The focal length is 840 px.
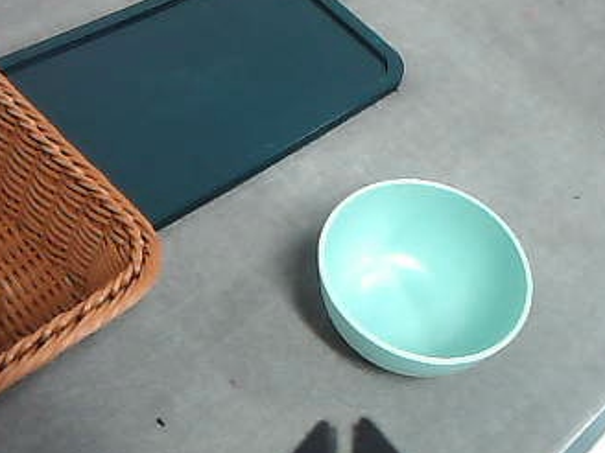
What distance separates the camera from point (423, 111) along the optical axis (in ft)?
1.968

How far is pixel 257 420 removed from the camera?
1.453ft

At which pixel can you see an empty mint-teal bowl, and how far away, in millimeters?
(425, 273), 511 millimeters

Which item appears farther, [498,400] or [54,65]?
[54,65]

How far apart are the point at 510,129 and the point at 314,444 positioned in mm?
524

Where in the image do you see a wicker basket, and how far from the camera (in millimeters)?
(94,234), 442 millimeters

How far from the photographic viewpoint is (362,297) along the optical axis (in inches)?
19.62

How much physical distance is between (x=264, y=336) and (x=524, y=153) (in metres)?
0.244

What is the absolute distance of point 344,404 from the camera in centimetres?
45.7

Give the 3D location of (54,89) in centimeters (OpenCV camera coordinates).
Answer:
(-15.9, -8.8, 55.2)

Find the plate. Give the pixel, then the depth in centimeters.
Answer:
(205, 78), 57.9 centimeters

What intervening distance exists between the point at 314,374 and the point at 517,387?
119mm

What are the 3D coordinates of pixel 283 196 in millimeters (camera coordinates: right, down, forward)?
(-12, -19, 535)

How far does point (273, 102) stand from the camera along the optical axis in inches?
22.68

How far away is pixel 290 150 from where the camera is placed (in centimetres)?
55.7

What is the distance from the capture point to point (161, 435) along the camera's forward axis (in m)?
0.431

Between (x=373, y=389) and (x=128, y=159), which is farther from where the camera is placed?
(x=128, y=159)

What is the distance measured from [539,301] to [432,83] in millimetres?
191

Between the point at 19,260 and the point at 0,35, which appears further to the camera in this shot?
the point at 0,35

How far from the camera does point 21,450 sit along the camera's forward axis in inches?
16.41
